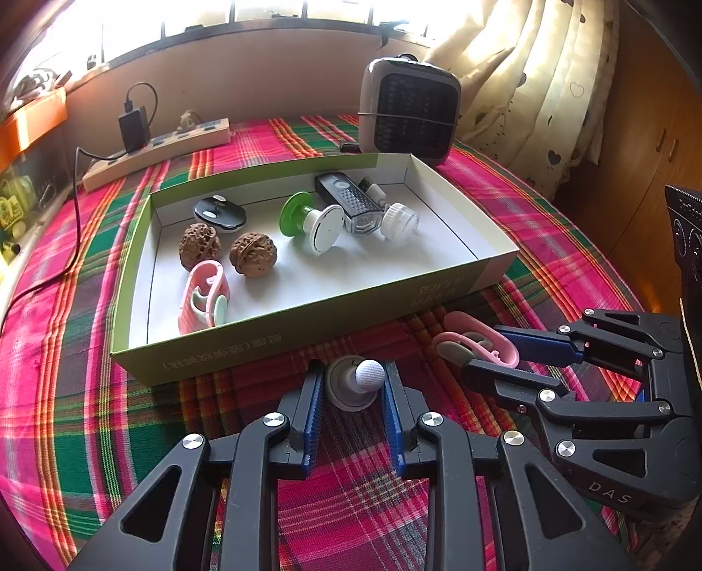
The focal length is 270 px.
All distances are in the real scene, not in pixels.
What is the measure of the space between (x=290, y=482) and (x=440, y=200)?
229 millimetres

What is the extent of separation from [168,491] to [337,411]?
8.3 cm

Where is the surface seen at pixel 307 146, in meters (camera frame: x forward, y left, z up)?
(0.312, 0.057, 0.199)

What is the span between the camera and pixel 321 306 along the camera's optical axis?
109 millimetres

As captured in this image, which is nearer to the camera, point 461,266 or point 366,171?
point 461,266

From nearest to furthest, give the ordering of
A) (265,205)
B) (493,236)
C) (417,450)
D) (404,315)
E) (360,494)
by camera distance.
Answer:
(417,450) < (360,494) < (404,315) < (493,236) < (265,205)

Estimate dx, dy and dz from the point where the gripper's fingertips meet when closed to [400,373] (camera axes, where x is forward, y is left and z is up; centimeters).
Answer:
(0.2, -2.5, -0.3)

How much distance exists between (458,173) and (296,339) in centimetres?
31.8

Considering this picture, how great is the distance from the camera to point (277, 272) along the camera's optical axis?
0.538 ft

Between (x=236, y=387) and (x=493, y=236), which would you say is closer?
(x=236, y=387)

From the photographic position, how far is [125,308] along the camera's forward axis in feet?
0.341

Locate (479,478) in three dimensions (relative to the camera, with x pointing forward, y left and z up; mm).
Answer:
(99, -63, -87)

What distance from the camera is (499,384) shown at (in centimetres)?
10.5

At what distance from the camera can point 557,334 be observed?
11.1cm

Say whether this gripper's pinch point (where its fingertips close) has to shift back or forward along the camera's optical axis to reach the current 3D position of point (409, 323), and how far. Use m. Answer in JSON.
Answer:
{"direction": "forward", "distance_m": 0.022}

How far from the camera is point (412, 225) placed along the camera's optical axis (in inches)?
7.06

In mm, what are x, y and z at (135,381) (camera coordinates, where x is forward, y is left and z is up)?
(108, 117, -45)

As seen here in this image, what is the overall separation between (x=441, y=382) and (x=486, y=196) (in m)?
0.252

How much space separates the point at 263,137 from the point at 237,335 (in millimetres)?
354

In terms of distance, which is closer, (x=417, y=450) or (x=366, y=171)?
(x=417, y=450)

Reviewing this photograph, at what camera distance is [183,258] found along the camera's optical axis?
13.9cm

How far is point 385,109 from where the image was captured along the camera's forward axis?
23.5cm

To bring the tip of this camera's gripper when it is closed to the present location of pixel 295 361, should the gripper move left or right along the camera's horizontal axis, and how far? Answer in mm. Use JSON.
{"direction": "left", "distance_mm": 27}

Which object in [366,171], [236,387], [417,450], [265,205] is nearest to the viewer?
[417,450]

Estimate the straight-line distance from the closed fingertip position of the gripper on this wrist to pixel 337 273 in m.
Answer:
0.064

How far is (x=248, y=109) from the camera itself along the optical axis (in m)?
0.403

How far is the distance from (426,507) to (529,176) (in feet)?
3.140
